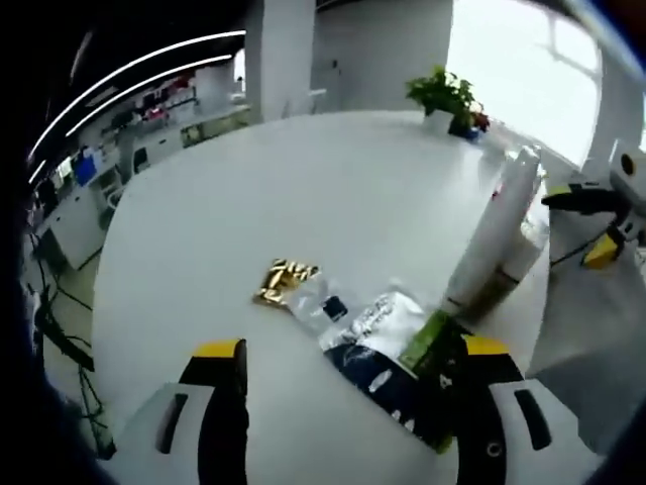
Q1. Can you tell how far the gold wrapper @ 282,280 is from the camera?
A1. 23.0 centimeters.

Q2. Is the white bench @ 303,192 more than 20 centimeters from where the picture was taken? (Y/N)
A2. Y.

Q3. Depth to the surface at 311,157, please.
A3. 49.5 centimeters.

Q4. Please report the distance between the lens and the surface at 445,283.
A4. 23.5 centimeters.

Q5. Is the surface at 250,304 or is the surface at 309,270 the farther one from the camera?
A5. The surface at 309,270.

